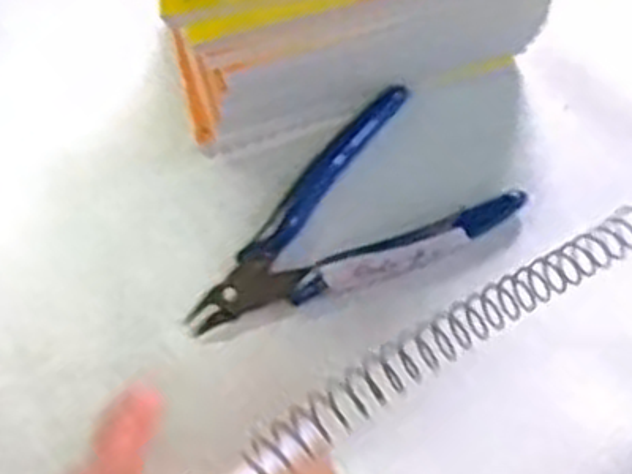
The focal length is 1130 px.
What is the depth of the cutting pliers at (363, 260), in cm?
41.5
